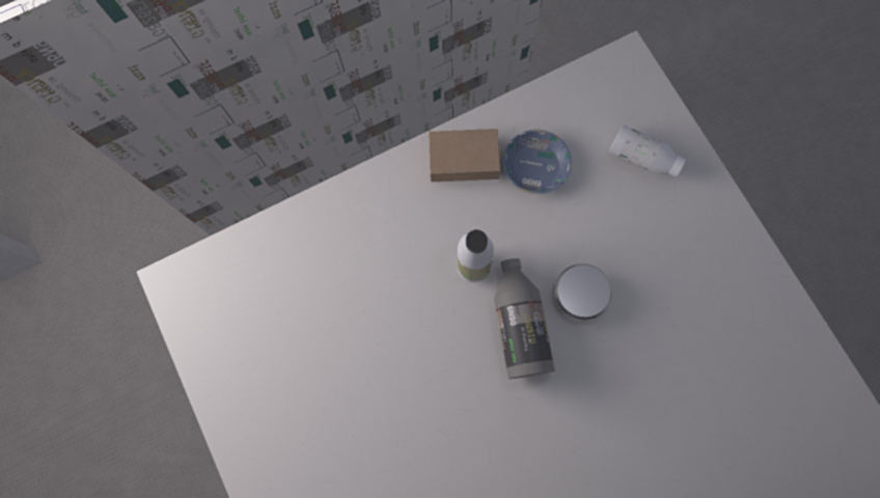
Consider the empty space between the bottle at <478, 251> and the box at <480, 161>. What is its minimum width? 11.5 cm
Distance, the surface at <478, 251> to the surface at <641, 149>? 33.4 cm
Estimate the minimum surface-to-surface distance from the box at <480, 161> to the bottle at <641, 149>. 17.3 cm
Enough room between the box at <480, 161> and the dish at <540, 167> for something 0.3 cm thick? yes
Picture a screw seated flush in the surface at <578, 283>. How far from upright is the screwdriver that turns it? 0 deg
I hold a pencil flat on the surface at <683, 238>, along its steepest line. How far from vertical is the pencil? 90 deg
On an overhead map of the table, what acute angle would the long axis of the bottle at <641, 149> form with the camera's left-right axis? 28 deg
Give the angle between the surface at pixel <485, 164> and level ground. 0 deg
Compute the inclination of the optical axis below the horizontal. 76 deg
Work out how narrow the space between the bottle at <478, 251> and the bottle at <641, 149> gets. 25.3 cm
